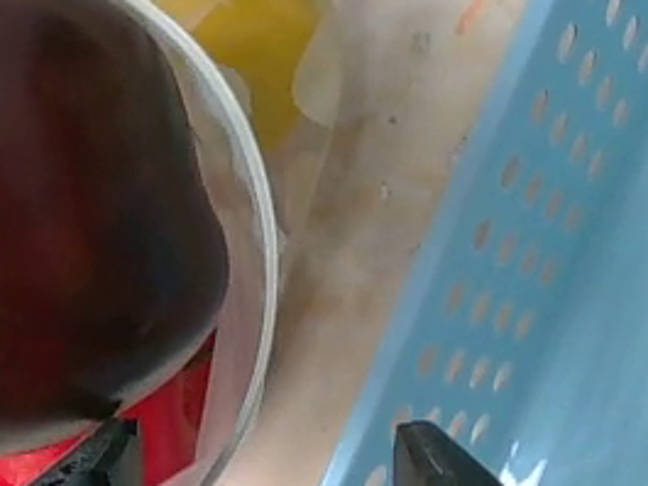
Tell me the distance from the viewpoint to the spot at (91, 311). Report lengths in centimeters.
13 cm
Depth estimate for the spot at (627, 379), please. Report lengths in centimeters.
25 cm
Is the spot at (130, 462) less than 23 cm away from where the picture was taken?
Yep
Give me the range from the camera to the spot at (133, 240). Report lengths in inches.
5 in
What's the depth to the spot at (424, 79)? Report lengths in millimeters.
300 mm
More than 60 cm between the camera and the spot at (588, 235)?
Nope
